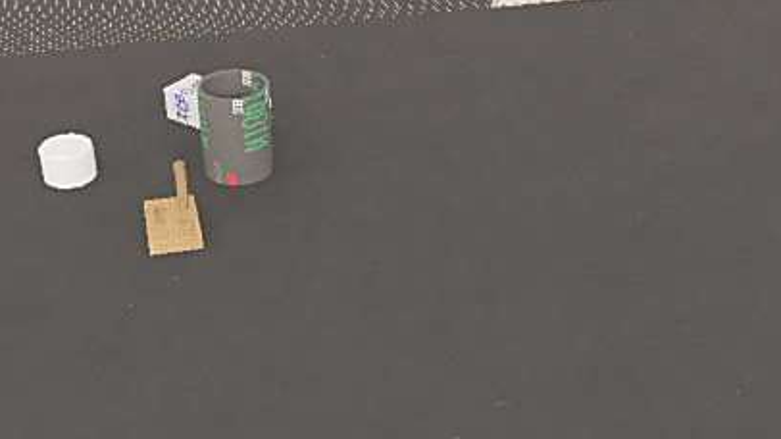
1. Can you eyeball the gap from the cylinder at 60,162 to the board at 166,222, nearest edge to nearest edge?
73mm
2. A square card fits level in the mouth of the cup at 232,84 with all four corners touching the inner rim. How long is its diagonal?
52mm
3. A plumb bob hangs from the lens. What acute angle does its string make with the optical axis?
58 deg
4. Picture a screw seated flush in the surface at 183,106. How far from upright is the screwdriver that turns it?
89 deg
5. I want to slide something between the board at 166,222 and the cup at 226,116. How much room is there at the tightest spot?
40mm
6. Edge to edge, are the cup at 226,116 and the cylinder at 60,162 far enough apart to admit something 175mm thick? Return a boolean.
false
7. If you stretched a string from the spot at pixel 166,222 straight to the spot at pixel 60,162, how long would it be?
116mm
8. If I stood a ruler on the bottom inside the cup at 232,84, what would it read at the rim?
71mm
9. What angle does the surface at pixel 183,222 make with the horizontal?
0 deg
